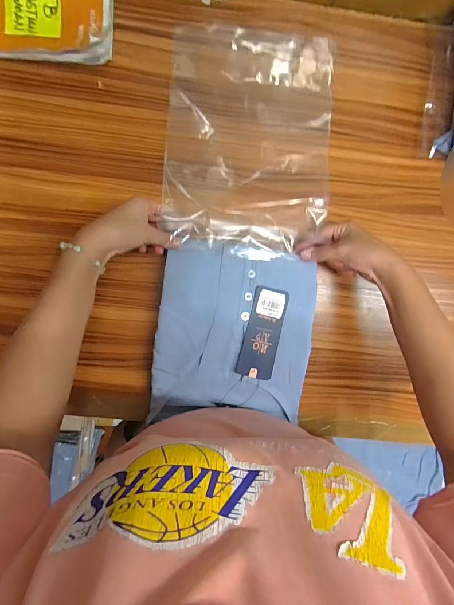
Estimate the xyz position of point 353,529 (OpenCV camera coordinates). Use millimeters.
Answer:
(76, 136, 193)

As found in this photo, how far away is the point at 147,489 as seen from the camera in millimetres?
194

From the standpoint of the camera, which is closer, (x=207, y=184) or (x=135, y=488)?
(x=135, y=488)

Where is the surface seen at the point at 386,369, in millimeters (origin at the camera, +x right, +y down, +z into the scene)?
(240, 101, 486)

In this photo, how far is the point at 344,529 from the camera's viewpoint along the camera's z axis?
7.57 inches

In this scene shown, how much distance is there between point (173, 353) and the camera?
0.427m

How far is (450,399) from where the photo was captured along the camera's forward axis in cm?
32.7

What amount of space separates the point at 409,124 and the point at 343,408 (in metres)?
0.424

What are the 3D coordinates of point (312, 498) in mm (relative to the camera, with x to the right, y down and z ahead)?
(56, 127, 210)

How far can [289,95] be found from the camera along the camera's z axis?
452 mm

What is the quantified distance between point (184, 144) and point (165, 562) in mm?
438

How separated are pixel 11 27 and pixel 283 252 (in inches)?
18.23

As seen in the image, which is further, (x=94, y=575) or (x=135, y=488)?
(x=135, y=488)

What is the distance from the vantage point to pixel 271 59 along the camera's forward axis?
44.6 centimetres

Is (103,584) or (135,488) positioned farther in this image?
(135,488)

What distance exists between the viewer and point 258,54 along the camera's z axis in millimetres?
447

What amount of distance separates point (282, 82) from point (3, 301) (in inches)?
19.96

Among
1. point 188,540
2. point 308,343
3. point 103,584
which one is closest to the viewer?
point 103,584

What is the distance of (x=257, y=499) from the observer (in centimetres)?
21.3

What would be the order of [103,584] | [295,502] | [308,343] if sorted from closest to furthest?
[103,584] → [295,502] → [308,343]

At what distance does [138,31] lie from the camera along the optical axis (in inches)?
17.20

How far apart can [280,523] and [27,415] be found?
0.233m

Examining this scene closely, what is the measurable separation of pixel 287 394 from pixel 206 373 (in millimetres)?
115
